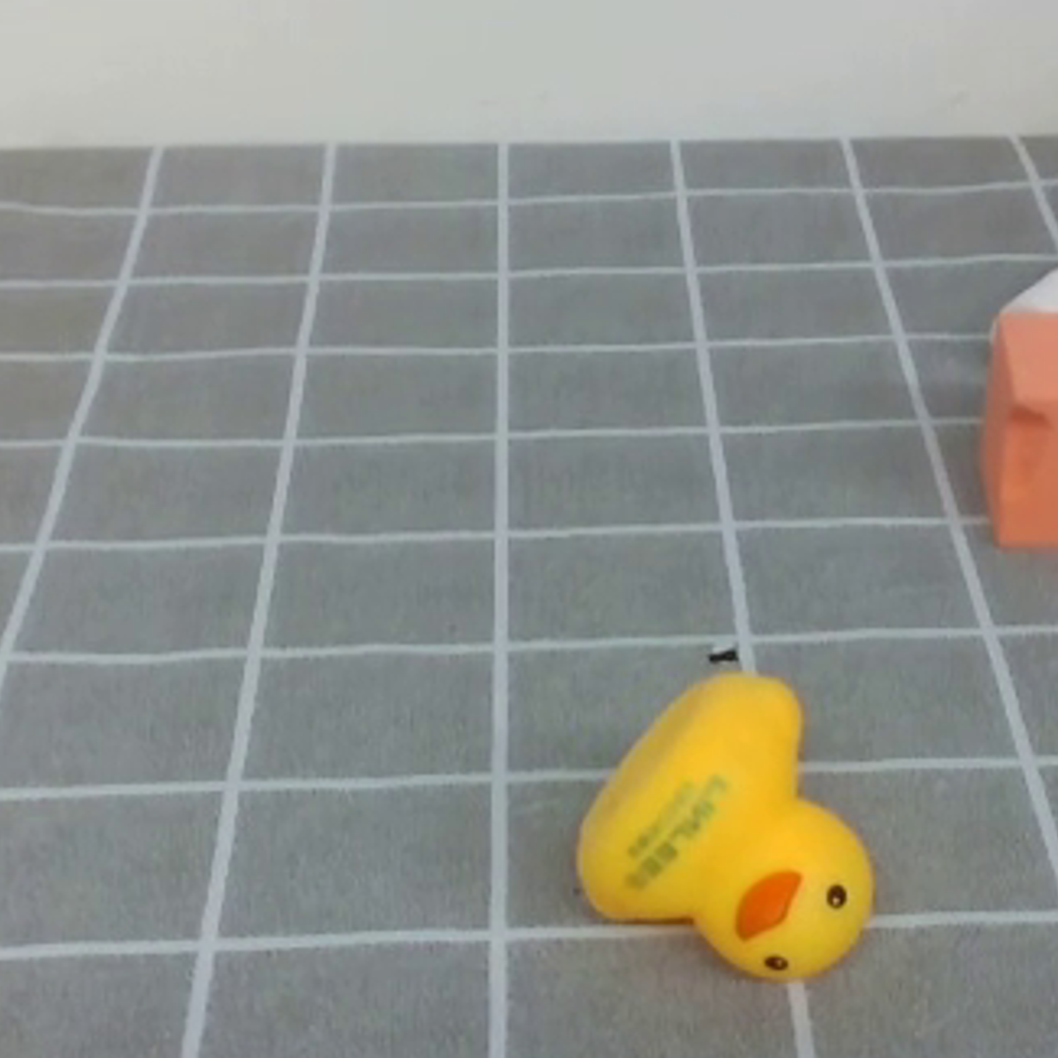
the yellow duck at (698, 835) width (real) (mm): 45
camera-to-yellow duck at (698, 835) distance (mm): 313
